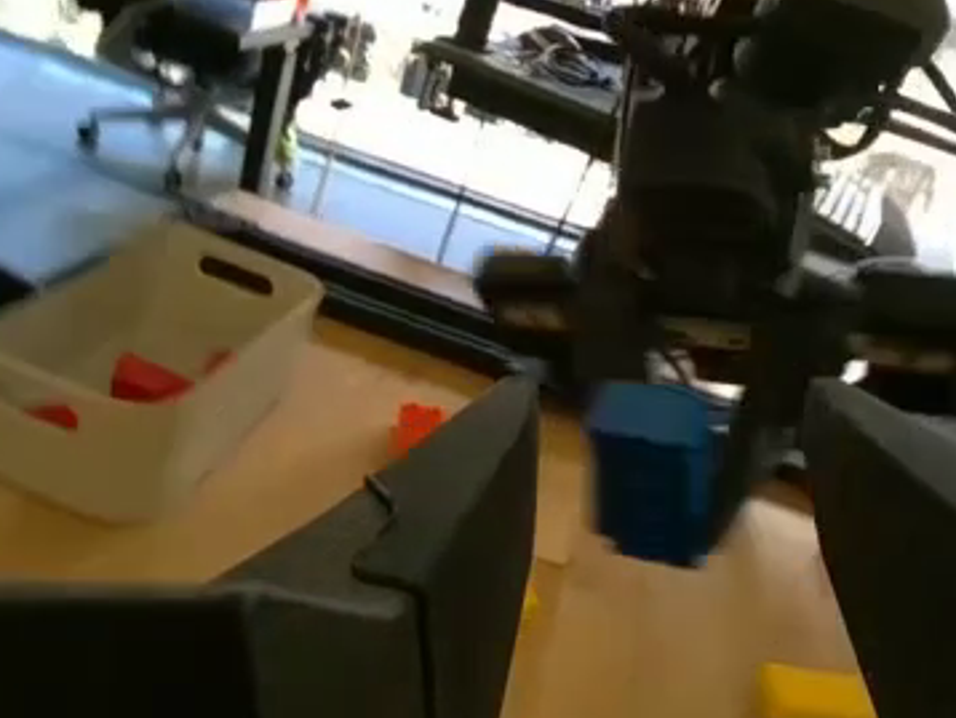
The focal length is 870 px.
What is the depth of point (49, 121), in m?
3.169
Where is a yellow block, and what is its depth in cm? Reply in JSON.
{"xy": [813, 697], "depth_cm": 48.5}
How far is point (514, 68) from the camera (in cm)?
119.5
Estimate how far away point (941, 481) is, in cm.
7.5
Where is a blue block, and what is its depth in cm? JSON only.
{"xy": [647, 417], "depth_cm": 25.8}
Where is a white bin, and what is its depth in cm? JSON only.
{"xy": [185, 297], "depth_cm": 60.1}
